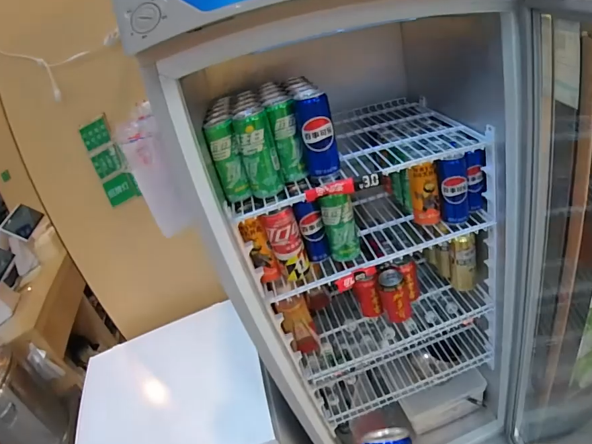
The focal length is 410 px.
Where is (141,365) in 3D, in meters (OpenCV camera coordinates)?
(-0.492, 0.390, 1.144)

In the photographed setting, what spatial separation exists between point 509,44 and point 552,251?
0.419 metres

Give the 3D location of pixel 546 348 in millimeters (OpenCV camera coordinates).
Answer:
(578, 286, 801)

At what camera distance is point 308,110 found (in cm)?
65.8

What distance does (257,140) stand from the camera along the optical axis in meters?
0.659

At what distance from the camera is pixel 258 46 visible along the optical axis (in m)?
0.543

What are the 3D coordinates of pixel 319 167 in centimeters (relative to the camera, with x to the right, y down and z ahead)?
(3.7, -9.2, 70.4)

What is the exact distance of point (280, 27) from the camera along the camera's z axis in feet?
1.678

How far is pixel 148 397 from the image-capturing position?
1063mm

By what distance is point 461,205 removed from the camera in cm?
77.8

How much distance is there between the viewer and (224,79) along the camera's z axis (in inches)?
38.46

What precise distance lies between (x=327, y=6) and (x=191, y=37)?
17.1 centimetres

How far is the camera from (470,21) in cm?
64.9

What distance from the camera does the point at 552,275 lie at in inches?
28.09
